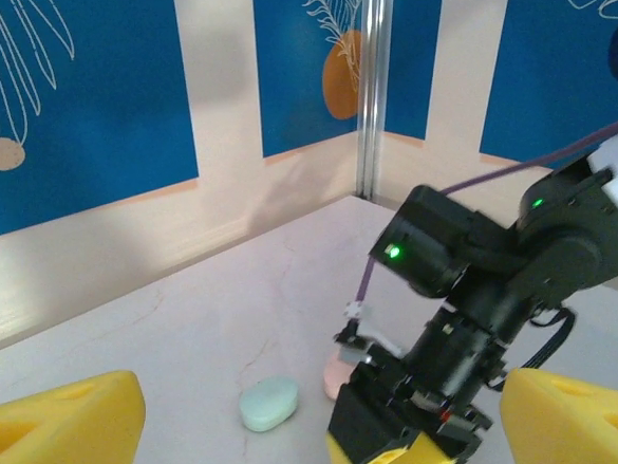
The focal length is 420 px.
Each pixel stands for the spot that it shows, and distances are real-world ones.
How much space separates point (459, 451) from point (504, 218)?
53.2cm

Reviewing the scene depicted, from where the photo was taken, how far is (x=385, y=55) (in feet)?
2.619

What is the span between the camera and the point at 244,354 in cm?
47.9

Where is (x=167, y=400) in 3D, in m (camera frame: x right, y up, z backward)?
(-0.145, -0.172, -0.423)

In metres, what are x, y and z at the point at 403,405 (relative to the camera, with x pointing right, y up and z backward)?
(0.065, -0.120, -0.284)

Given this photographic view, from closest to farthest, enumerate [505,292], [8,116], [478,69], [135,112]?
[505,292]
[8,116]
[135,112]
[478,69]

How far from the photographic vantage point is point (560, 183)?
0.263 metres

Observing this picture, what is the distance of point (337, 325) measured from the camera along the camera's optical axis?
52.3cm

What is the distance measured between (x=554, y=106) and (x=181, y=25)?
55.3 centimetres

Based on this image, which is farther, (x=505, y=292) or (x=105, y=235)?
(x=105, y=235)

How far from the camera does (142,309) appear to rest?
555 mm

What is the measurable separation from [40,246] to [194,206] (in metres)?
0.213

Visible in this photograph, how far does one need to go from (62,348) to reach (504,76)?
74.2 cm

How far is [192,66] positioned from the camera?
573 millimetres

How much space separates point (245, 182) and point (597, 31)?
0.555 meters

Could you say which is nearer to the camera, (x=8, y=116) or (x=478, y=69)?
(x=8, y=116)

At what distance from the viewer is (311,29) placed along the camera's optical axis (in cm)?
69.7

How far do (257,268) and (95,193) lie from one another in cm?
24.5

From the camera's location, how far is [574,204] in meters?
0.234

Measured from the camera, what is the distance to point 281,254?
2.223ft

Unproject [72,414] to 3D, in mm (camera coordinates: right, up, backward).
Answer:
(-41, -32, -71)

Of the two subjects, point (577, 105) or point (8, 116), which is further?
point (577, 105)

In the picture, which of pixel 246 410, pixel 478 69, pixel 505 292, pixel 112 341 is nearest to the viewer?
pixel 505 292
